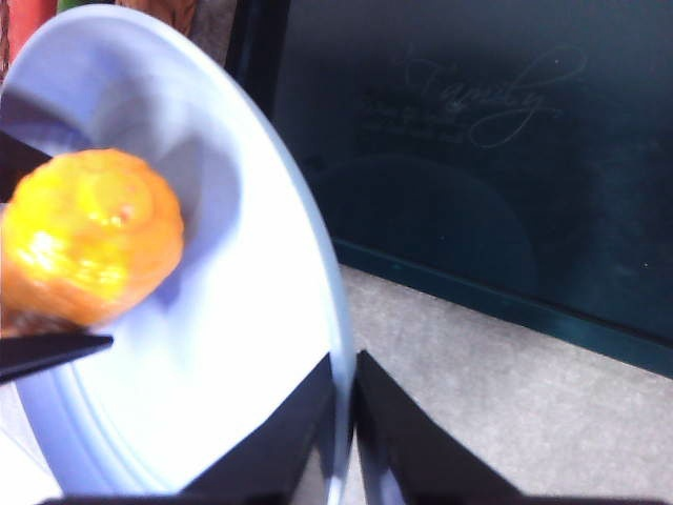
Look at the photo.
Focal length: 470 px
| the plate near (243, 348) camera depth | 15 centimetres |
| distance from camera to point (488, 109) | 20 centimetres |
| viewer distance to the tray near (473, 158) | 20 centimetres |
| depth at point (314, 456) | 8 centimetres |
